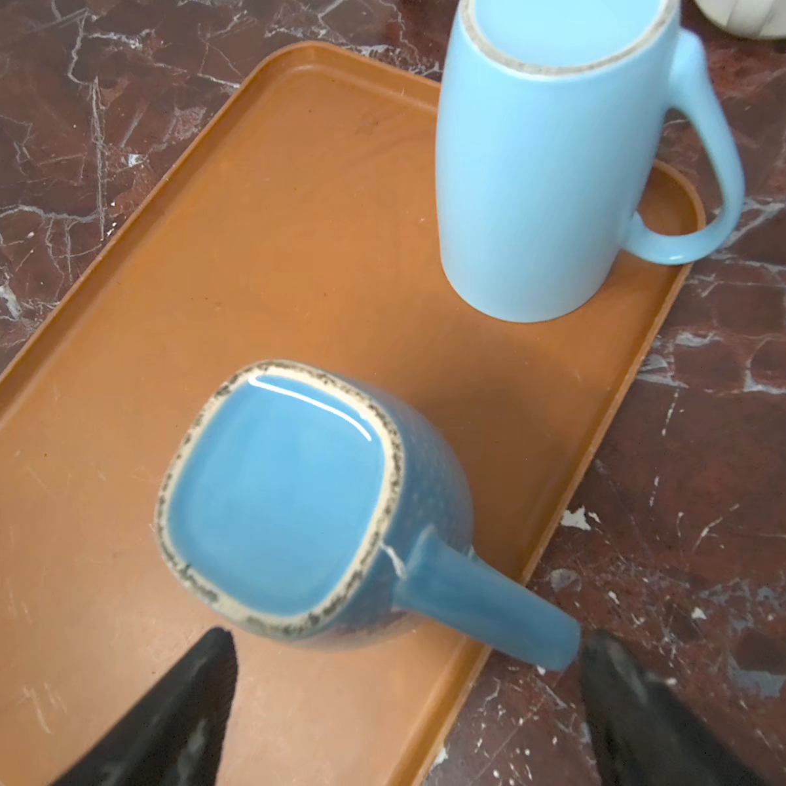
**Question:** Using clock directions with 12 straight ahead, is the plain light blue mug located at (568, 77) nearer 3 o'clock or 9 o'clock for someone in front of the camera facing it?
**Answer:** 9 o'clock

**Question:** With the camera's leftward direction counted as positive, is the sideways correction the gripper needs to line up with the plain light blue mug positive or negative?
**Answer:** Negative

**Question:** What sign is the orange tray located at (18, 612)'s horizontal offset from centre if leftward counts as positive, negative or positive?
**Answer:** Positive

